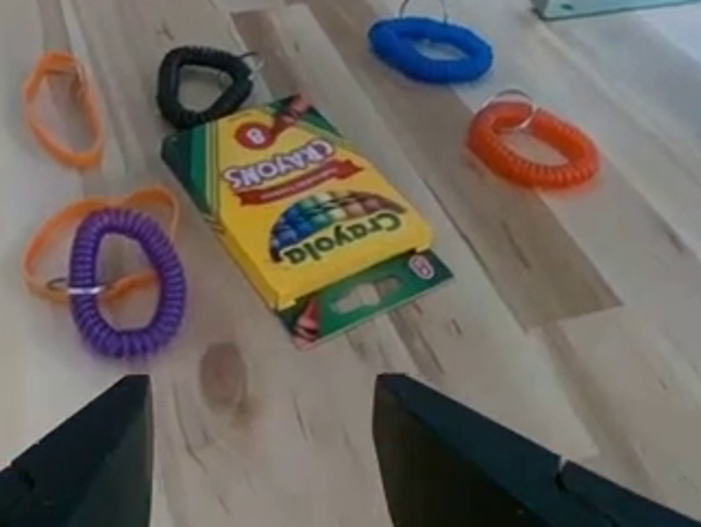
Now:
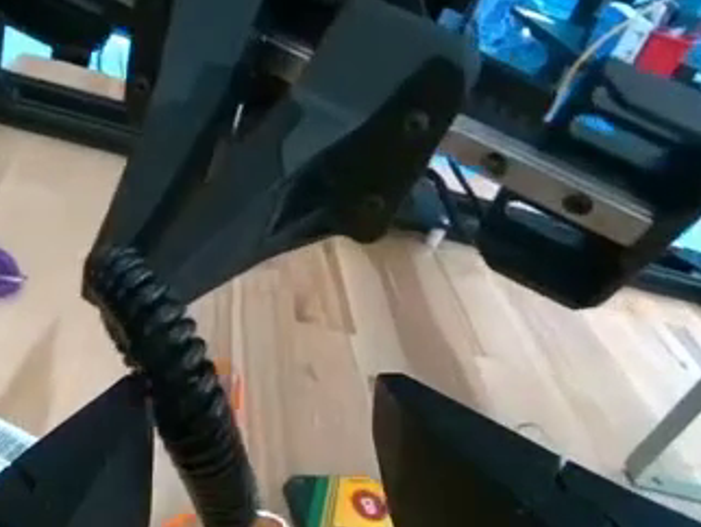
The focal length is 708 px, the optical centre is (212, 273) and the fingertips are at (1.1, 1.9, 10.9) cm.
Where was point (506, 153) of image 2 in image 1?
out of view
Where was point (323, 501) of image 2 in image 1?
[204, 151]
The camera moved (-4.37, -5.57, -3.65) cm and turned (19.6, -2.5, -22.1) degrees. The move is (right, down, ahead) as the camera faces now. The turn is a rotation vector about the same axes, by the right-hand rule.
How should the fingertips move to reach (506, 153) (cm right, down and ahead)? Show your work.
Same point in image 1: out of view, so can't triangulate
Depth by eye ≈ 15.8 cm
Right of the camera = (x - centre x) × depth / focal length = (506 - 212) × 15.8 / 708 = 6.6 cm
Down from the camera = (y - centre y) × depth / focal length = (153 - 273) × 15.8 / 708 = -2.7 cm
Offset = (right, down, depth) - fingertips = (6.6, -2.7, 15.8) - (1.1, 1.9, 10.9) = (5.5, -4.6, 4.9) cm
Is that point where the fingertips would close? no
